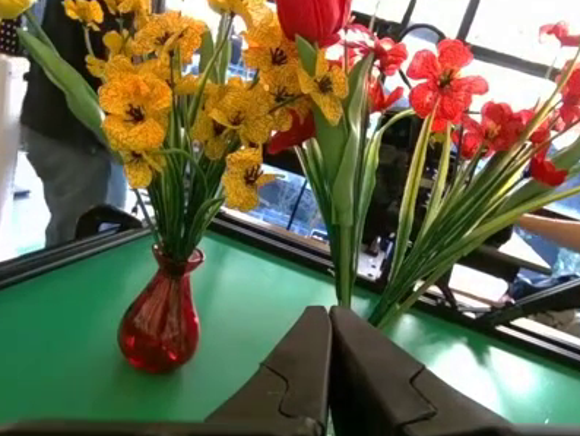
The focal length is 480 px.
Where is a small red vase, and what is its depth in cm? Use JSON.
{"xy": [161, 325], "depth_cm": 37.9}
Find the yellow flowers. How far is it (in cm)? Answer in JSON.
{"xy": [136, 98], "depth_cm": 25.3}
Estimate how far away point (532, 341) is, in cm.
69.1
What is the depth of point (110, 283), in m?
0.524
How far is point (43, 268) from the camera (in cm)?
49.6
